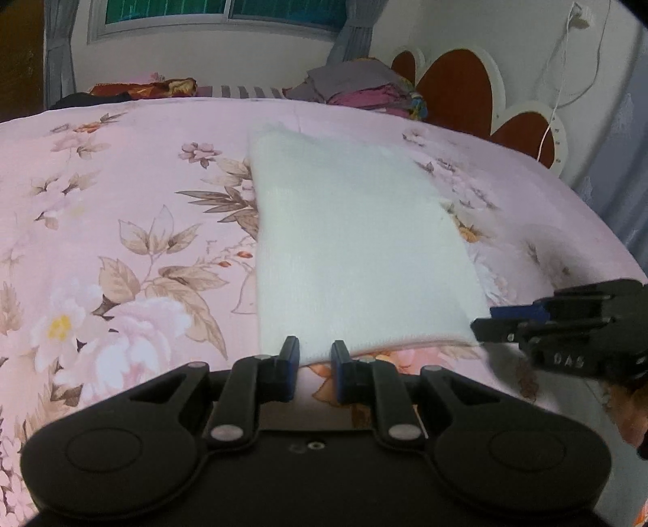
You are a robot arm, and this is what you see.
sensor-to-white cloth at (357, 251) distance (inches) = 8.4
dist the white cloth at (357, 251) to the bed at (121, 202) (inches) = 7.6
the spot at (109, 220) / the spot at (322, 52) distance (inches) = 73.8
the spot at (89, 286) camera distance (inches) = 5.7
